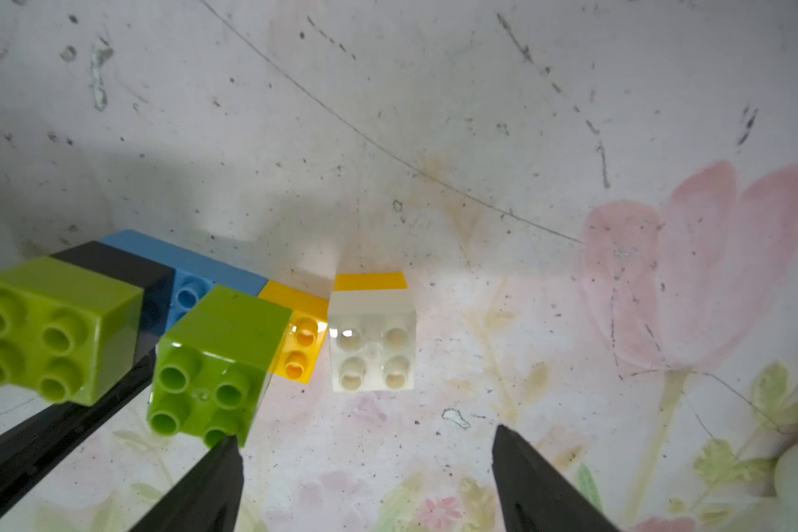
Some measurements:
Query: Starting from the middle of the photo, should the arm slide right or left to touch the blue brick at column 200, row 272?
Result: Left.
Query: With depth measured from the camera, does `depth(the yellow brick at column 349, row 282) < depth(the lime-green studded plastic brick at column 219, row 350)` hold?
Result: No.
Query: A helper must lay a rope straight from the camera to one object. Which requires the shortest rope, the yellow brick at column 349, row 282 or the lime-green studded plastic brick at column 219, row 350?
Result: The lime-green studded plastic brick.
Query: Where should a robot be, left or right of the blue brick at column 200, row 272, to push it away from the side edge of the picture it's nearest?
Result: Left.
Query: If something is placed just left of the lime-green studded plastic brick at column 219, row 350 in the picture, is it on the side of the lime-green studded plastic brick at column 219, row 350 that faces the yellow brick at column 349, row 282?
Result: No.
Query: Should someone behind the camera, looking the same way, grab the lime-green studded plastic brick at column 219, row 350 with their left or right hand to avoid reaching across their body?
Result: Left.
